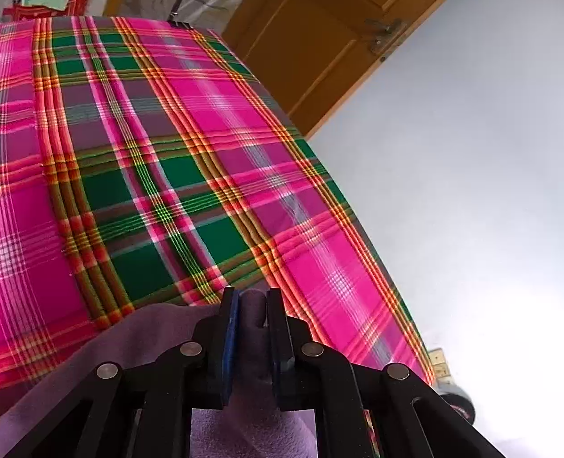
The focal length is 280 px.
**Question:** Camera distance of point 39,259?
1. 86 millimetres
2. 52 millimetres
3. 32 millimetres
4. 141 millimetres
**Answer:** 4

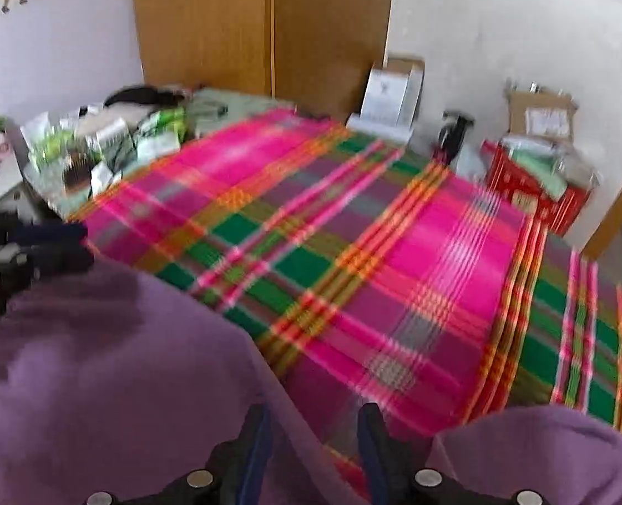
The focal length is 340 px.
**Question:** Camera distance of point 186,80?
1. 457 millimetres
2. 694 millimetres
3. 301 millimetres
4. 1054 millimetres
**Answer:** 4

